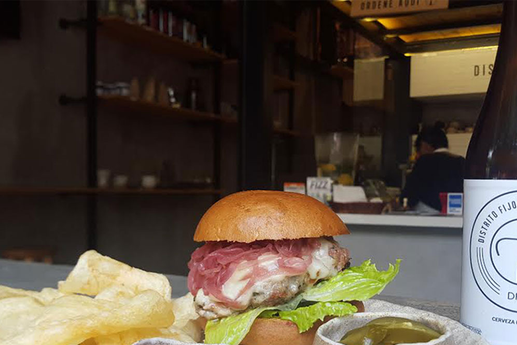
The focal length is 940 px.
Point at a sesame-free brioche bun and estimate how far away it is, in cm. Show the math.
Location: (267, 218)
Edge pixels: (201, 219), (338, 216)
Apparent size = sqrt((338 - 201)**2 + (219 - 216)**2) = 137 px
Real size ~ 7.9 cm
Distance from the camera = focal length * real size / apparent size = 940 * 7.9 / 137 = 54.2 cm
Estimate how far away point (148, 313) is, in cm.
45.2
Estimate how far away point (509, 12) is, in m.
0.499
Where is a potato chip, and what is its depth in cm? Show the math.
Location: (111, 275)
Edge pixels: (70, 273), (169, 283)
Apparent size = sqrt((169 - 70)**2 + (283 - 273)**2) = 100 px
Real size ~ 5.9 cm
Distance from the camera = focal length * real size / apparent size = 940 * 5.9 / 100 = 55.5 cm
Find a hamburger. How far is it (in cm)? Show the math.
Location: (276, 272)
Edge pixels: (189, 263), (389, 281)
Apparent size = sqrt((389 - 189)**2 + (281 - 263)**2) = 201 px
Real size ~ 11.7 cm
Distance from the camera = focal length * real size / apparent size = 940 * 11.7 / 201 = 54.7 cm
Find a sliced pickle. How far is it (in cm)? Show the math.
Location: (388, 333)
Edge pixels: (341, 338), (440, 333)
Apparent size = sqrt((440 - 341)**2 + (338 - 333)**2) = 99 px
Real size ~ 4.7 cm
Distance from the camera = focal length * real size / apparent size = 940 * 4.7 / 99 = 44.6 cm
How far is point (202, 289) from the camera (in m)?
0.554
